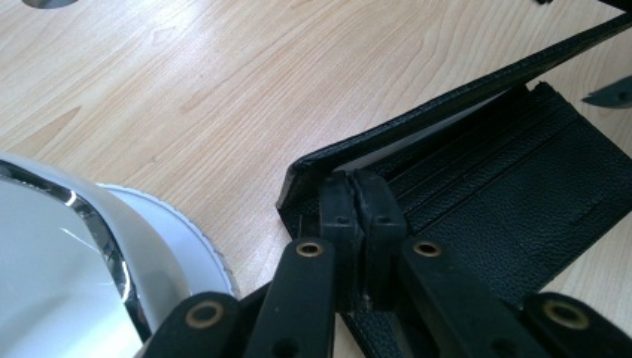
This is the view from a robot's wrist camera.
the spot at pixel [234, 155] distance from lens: 18.8cm
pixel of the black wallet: [513, 179]
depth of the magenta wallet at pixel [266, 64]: not in view
